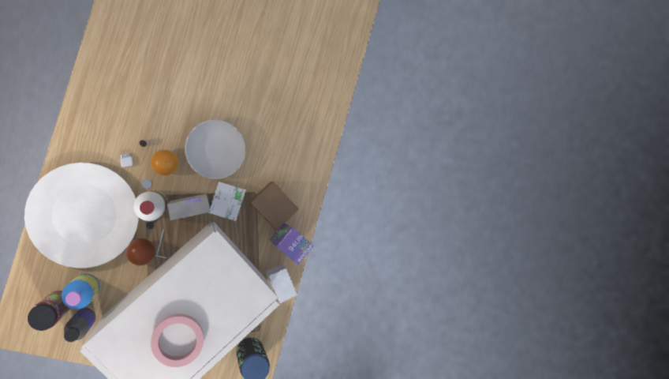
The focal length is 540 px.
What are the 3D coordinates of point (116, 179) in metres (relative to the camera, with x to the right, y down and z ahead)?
(-0.534, -0.024, 1.326)

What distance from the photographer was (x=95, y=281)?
131.6 cm

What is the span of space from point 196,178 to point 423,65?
4.686 ft

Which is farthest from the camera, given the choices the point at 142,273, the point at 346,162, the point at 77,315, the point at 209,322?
the point at 346,162

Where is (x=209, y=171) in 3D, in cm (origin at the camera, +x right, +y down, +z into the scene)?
(-32.0, -4.5, 138.5)

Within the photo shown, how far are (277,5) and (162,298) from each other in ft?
2.638

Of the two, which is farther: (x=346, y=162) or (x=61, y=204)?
(x=346, y=162)

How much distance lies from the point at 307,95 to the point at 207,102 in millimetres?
262

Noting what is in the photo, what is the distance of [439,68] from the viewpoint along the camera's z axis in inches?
98.28

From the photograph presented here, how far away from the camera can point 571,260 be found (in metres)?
2.691

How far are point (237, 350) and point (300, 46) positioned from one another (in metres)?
0.815

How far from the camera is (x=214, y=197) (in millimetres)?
1377

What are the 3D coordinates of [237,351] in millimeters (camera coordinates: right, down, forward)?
(-247, 415, 1387)

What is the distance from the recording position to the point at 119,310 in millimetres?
1159

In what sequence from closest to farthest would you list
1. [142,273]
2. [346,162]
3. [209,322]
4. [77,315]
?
[209,322] → [77,315] → [142,273] → [346,162]

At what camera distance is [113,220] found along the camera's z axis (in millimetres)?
1342

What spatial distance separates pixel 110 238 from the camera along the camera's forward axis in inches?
52.66

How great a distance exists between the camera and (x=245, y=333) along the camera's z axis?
1167mm

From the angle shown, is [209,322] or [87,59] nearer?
[209,322]

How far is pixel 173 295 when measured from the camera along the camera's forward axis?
3.704ft

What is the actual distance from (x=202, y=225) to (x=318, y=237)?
3.342 ft

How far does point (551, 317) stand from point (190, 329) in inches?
81.91

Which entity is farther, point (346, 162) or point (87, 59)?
point (346, 162)
